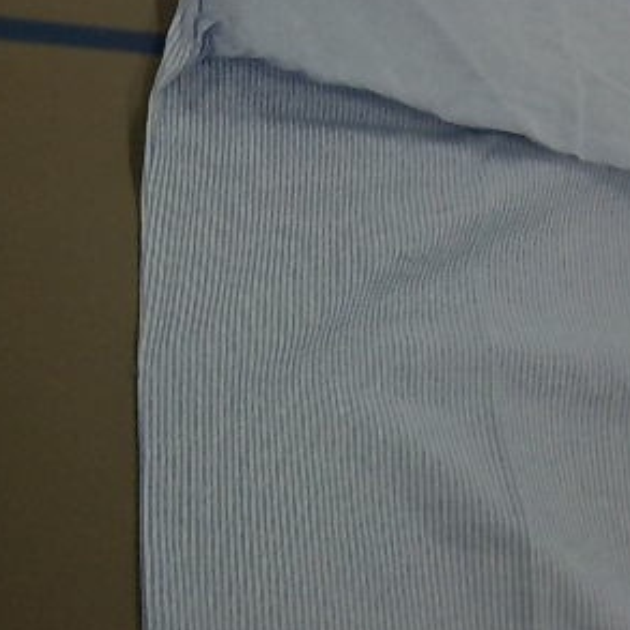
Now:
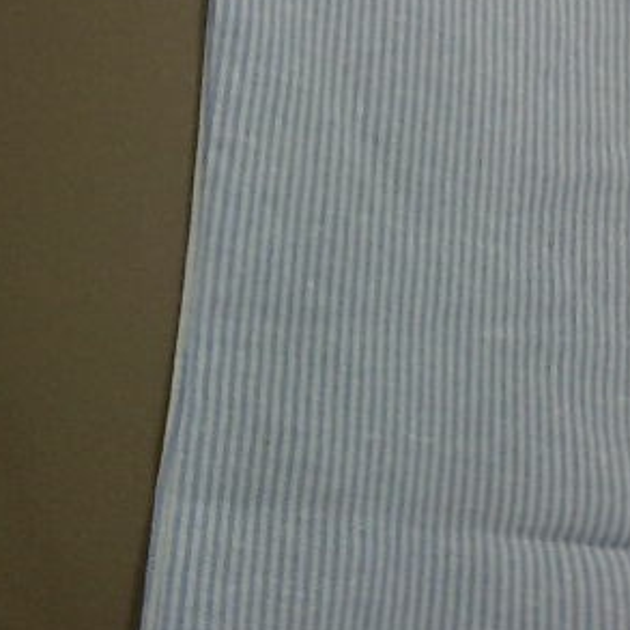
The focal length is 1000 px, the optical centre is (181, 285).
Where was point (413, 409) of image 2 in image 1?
out of view
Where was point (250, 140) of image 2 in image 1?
out of view
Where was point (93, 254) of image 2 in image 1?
out of view
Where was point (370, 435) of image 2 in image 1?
out of view
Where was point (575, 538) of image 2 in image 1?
out of view
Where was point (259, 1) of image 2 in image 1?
[176, 594]
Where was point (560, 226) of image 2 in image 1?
out of view
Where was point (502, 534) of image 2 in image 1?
out of view
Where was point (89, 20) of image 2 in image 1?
out of view
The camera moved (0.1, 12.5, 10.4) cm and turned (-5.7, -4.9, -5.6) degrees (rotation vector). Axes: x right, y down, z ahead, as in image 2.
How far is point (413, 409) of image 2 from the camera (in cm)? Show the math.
In image 1: out of view, so can't triangulate
Depth ≈ 19.7 cm
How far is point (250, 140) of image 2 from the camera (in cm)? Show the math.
In image 1: out of view, so can't triangulate
Depth ≈ 20.2 cm
